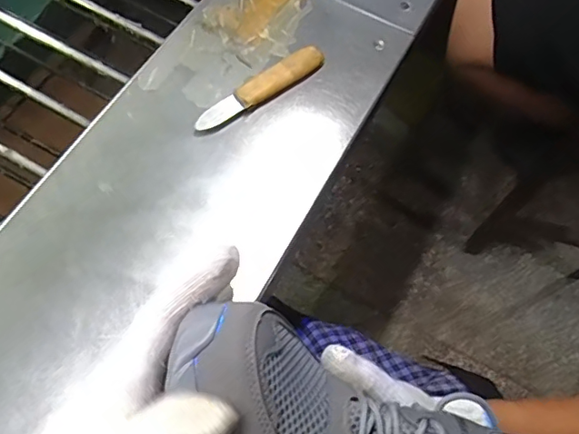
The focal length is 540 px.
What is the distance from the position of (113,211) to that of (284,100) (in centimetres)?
21.1

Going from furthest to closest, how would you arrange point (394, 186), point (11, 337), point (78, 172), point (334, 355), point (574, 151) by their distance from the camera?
point (394, 186) > point (574, 151) > point (78, 172) > point (11, 337) > point (334, 355)

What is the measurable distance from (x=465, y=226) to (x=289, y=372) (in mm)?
1227

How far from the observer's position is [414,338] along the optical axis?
1.213 meters

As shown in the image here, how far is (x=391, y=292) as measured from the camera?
126.9cm

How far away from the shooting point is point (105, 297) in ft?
1.527

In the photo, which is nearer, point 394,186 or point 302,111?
point 302,111

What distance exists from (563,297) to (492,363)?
0.279 meters

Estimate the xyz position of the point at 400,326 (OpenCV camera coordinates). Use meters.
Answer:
(0.254, 0.250, 1.225)

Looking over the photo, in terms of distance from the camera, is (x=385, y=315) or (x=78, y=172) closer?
(x=78, y=172)

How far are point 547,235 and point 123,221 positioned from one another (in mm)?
1005

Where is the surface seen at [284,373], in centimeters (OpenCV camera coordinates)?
(-0.3, 8.3, 28.4)

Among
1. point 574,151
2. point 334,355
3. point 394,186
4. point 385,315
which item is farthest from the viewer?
point 394,186

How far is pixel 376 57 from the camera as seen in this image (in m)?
0.607

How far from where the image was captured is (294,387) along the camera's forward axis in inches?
11.34

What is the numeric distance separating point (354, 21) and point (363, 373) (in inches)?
17.33

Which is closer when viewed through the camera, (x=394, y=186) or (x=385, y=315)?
(x=385, y=315)

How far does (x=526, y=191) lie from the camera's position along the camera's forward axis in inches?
45.04

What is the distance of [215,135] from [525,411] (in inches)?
14.48

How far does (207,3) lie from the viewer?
619 millimetres

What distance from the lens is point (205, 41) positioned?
1.957 feet

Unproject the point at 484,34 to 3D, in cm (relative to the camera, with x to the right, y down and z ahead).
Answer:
(26.5, -24.8, 72.6)

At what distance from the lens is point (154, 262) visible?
48.0 cm
